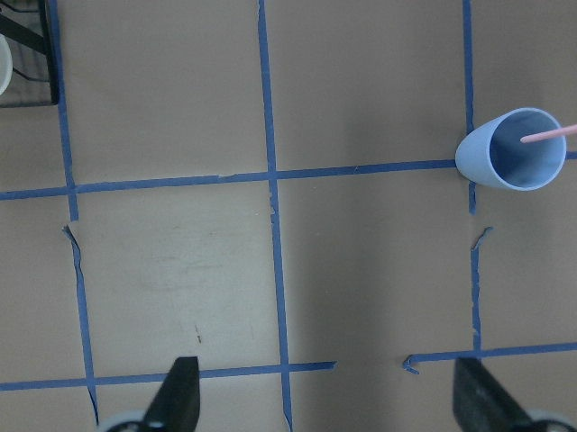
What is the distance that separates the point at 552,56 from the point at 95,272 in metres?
0.61

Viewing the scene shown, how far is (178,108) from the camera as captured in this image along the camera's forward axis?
0.49 metres

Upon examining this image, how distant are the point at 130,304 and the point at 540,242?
0.51 m

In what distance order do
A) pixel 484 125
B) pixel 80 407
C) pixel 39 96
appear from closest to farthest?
pixel 484 125 < pixel 39 96 < pixel 80 407

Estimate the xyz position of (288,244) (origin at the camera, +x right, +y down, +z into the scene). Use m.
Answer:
(-0.002, 0.033, 0.508)

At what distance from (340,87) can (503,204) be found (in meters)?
0.24

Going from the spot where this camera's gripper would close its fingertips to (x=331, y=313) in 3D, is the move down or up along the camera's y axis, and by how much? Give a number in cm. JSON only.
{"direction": "down", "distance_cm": 6.1}

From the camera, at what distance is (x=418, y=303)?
0.52 meters

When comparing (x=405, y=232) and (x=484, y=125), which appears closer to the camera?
(x=484, y=125)

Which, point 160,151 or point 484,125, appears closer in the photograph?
point 484,125

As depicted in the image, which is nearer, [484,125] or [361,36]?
[484,125]

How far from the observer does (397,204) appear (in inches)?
19.94

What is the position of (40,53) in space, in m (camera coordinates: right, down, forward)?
(-0.285, -0.187, 0.473)

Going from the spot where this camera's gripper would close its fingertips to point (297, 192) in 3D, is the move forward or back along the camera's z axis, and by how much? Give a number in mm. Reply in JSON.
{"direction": "forward", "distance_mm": 343}

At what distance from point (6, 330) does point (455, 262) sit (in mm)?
557

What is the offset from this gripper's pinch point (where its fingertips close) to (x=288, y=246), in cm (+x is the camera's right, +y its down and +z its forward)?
(-1.6, -2.3, 34.8)

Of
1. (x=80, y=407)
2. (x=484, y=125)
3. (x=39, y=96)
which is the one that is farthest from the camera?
(x=80, y=407)

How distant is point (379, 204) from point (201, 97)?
24.7 cm

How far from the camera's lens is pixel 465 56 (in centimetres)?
49.4

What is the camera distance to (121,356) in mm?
516

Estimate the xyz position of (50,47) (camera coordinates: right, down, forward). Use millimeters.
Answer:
(-277, -197, 480)

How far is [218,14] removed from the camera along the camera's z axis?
0.49m

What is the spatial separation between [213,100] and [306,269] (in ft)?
0.76

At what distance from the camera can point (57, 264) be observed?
1.658 ft

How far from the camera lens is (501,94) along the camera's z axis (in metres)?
0.50

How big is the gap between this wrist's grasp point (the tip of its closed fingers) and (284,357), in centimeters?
37.8

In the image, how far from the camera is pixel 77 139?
495 millimetres
